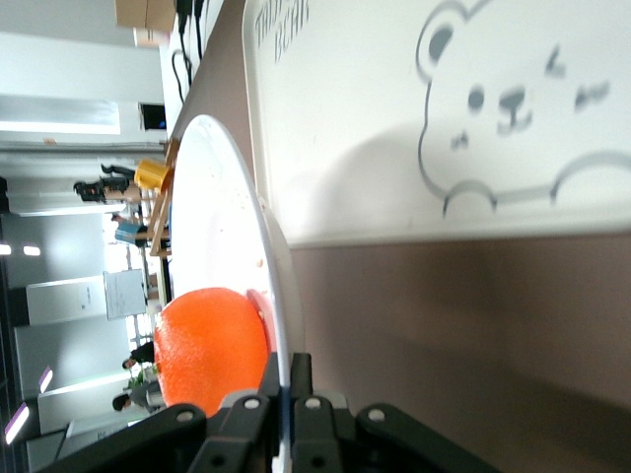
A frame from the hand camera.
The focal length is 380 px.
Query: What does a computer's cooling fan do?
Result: It moves air to carry heat away from the computer's parts.
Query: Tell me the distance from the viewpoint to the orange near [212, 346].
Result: About 0.197 m.
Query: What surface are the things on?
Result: They are on a plain brownish tabletop.
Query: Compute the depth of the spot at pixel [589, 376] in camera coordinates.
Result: About 0.138 m.
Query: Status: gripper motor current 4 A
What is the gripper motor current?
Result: The gripper motor current is 4 A.
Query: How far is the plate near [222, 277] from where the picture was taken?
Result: About 0.289 m.
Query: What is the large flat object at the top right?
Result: It is a pale tray with a bear drawn on it.
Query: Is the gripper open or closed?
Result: The gripper looks nearly closed, with its fingers around the rim of a white dish.
